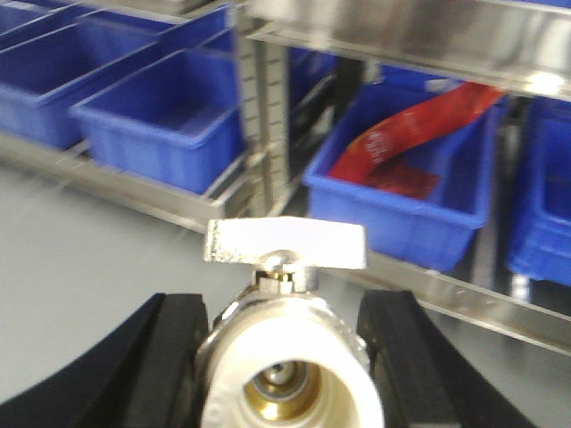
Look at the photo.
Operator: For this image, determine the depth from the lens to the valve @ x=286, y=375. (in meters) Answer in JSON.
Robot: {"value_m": 0.115}
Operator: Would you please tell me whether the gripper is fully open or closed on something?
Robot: The gripper is closed on an object held between its fingers.
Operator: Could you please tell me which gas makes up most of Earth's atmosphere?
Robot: Nitrogen makes up most of Earth's atmosphere.
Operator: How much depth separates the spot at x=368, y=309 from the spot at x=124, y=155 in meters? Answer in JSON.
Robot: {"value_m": 1.063}
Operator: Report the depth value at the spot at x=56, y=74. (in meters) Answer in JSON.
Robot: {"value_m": 1.555}
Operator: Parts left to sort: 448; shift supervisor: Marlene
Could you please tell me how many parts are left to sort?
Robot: There are 448 parts left to sort.
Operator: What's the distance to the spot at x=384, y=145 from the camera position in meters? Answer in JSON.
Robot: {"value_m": 1.111}
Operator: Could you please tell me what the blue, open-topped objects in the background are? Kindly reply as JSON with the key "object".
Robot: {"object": "storage bins"}
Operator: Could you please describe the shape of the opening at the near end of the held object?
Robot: The opening is round.
